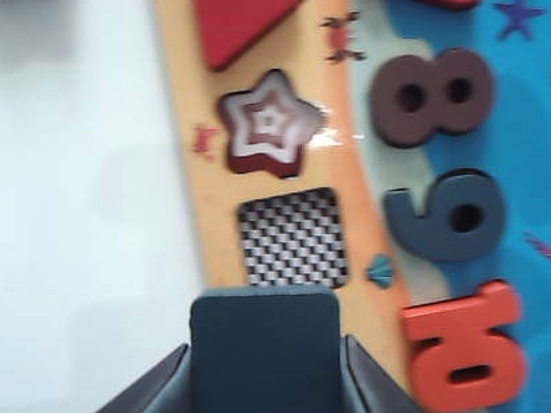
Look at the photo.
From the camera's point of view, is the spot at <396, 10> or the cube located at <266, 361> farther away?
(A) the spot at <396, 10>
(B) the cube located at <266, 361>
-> A
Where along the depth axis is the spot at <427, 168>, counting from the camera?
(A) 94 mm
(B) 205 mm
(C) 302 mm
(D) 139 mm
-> B
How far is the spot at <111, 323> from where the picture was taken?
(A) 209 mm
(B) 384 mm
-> A
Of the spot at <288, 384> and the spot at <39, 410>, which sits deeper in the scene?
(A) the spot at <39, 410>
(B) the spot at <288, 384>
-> A
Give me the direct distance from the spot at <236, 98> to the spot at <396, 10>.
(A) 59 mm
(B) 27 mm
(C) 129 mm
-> A
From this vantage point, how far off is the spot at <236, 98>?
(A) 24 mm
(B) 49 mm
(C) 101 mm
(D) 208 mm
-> D
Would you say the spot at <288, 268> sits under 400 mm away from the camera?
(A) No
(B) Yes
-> B
